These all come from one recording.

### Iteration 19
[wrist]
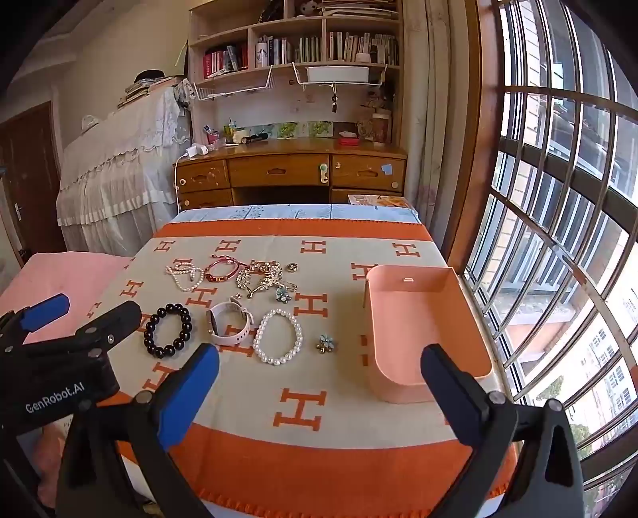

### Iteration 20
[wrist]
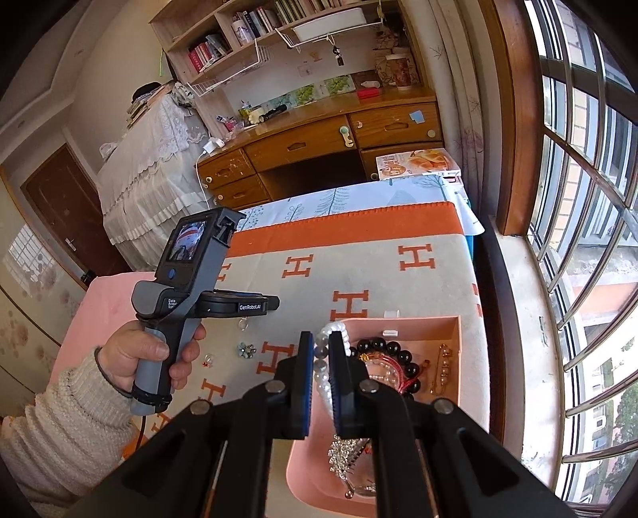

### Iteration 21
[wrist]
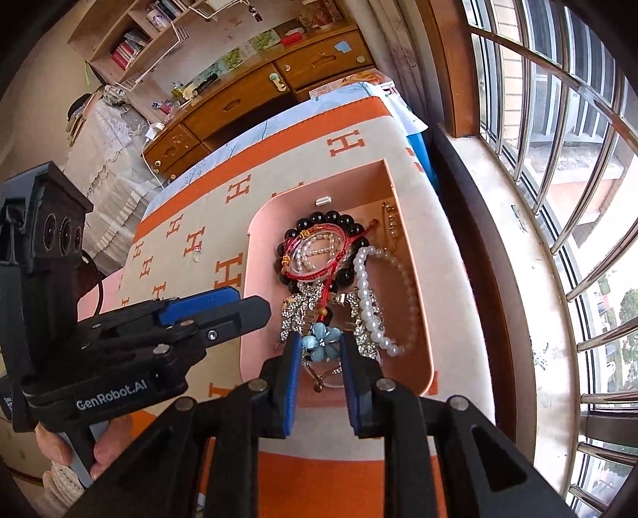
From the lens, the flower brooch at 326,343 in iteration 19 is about eleven inches away.
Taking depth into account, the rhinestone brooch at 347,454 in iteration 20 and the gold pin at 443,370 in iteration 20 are five inches apart.
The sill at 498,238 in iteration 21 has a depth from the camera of twenty inches.
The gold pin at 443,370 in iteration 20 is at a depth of eight inches.
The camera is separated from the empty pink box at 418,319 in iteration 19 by twelve inches.
